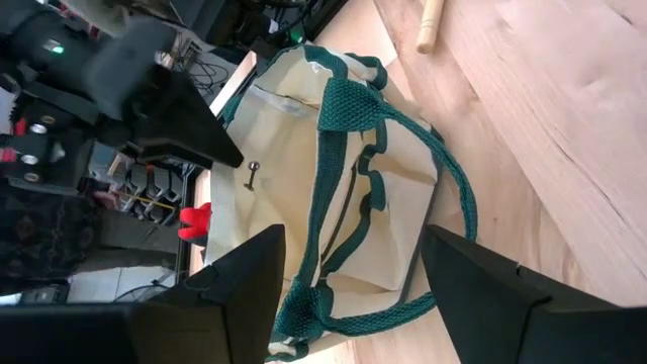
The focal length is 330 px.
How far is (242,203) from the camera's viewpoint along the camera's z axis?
0.858 feet

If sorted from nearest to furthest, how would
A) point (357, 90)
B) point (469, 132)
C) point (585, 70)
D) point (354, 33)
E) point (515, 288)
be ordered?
1. point (515, 288)
2. point (357, 90)
3. point (585, 70)
4. point (469, 132)
5. point (354, 33)

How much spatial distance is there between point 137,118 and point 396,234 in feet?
0.61

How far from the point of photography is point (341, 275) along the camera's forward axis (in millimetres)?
193

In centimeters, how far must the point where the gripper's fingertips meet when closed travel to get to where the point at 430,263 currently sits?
2.4

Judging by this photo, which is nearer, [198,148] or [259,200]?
[198,148]

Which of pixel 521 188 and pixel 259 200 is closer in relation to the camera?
pixel 521 188

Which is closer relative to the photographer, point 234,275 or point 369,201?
point 234,275

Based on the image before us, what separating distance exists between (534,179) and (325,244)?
0.500ft

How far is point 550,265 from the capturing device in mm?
200

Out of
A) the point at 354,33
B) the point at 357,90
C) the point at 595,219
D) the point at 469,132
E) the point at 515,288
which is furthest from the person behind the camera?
the point at 354,33

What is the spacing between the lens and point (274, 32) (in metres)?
0.51

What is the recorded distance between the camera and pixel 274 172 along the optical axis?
26.0 centimetres

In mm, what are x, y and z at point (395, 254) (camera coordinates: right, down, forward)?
(48, 48, 228)

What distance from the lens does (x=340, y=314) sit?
0.18m

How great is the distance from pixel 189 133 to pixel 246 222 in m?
0.08

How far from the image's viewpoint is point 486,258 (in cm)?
7.8

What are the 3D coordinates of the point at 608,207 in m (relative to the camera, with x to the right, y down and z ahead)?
(0.163, 0.013, 0.187)

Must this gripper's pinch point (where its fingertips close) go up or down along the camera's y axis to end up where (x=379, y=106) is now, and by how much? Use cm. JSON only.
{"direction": "up", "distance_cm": 5.8}

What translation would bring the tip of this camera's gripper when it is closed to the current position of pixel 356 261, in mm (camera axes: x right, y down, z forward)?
(9, 28, 93)

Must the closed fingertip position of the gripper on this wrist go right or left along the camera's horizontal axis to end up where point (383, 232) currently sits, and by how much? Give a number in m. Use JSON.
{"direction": "right", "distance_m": 0.028}

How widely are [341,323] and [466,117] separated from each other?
19.6cm

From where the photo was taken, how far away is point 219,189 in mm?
259

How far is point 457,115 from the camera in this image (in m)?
0.28

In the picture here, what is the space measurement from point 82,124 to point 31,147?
29mm

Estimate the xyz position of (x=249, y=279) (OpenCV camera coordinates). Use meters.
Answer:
(-0.017, 0.021, 0.072)
